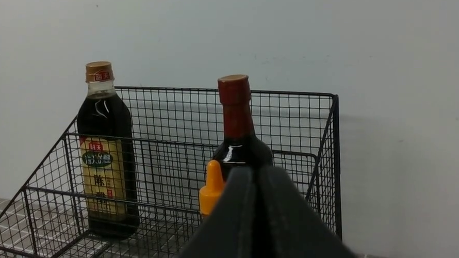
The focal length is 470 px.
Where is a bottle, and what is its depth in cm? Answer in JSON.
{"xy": [102, 116], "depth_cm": 61.9}
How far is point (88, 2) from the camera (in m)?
0.713
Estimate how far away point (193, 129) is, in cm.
69.8
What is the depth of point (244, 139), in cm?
45.7
